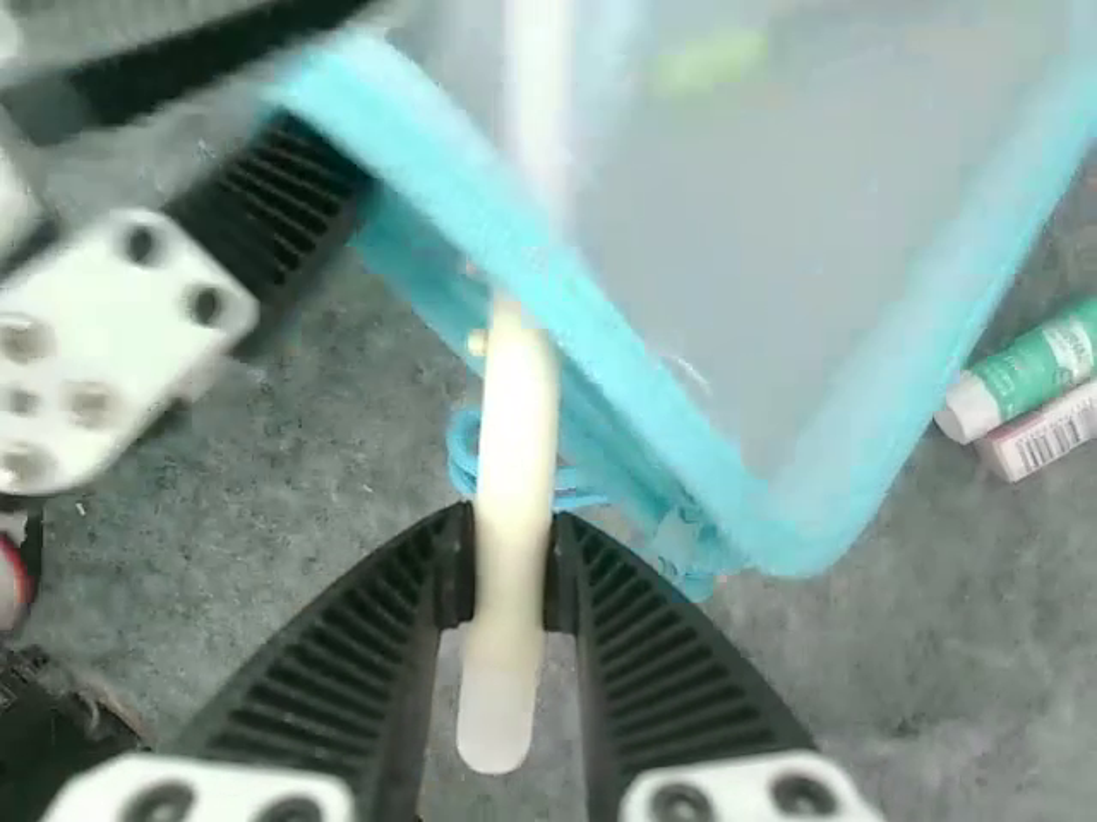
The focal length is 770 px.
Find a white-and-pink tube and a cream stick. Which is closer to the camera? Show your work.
White-and-pink tube: pixel (1051, 427), depth ≈ 25.4 cm
Cream stick: pixel (511, 446), depth ≈ 12.4 cm
Compare the depths: 12.4 < 25.4
Closer: cream stick
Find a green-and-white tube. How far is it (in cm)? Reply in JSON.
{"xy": [1029, 369], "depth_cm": 24.5}
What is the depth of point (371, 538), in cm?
25.7
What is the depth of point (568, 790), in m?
0.28
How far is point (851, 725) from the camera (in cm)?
28.0
